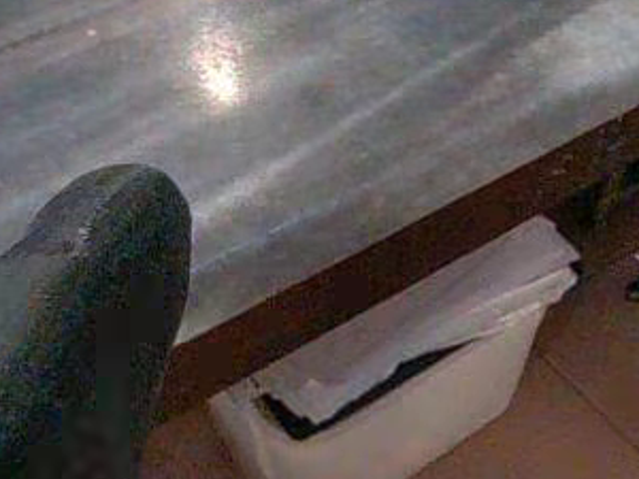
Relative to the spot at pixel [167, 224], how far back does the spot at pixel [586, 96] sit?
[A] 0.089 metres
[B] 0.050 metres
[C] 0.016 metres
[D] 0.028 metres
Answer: [A] 0.089 metres
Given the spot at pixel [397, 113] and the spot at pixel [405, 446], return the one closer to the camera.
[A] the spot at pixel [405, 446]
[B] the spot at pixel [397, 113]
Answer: [B] the spot at pixel [397, 113]
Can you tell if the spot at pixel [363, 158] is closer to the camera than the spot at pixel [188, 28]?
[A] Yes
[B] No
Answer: [A] Yes
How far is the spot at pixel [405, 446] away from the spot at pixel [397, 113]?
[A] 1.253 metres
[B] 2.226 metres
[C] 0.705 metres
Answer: [C] 0.705 metres
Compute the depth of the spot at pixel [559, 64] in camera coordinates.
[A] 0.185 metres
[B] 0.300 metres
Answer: [A] 0.185 metres
